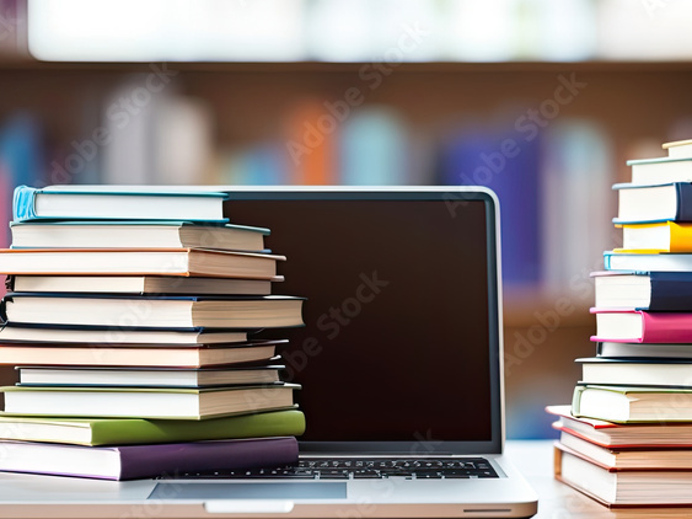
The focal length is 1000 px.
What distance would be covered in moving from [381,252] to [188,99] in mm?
1231

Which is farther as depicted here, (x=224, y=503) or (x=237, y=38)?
(x=237, y=38)

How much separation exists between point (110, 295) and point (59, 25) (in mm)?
1412

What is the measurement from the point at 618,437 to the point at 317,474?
9.6 inches

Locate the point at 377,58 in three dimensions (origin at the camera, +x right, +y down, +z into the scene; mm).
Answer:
(66, -406, 2020)

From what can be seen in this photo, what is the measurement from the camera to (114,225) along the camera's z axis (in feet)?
2.65

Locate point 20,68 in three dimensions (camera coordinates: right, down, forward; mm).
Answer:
(-672, -396, 2134)

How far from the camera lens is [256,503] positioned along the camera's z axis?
27.9 inches

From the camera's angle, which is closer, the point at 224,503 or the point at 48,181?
the point at 224,503

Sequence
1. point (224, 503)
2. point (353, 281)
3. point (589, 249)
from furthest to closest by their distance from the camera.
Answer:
point (589, 249), point (353, 281), point (224, 503)

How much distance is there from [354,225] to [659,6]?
1307mm

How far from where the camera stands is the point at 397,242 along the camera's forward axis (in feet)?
3.31

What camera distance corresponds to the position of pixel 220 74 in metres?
2.15

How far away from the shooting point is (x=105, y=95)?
2.12m

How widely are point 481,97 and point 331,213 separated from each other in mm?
1202

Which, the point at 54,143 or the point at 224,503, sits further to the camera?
the point at 54,143

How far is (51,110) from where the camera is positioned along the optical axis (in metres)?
2.18

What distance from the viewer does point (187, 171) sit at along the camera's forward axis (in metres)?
2.03

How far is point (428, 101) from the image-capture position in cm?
215

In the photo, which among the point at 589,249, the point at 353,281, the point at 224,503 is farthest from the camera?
the point at 589,249

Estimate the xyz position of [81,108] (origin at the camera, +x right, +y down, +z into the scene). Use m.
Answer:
(-0.55, -0.32, 2.15)

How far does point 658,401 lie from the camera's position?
2.58ft

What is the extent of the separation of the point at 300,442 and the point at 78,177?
4.11 ft
